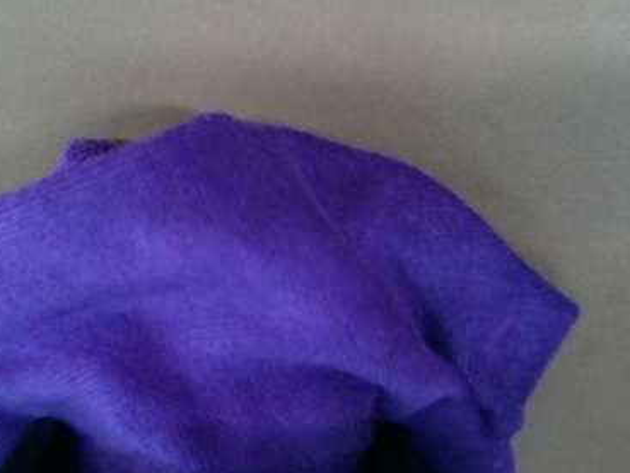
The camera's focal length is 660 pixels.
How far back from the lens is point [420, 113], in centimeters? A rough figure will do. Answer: About 14 centimeters.
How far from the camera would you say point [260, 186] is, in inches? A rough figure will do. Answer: About 5 inches.
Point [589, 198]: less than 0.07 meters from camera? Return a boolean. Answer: False
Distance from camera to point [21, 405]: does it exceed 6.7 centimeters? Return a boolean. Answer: True
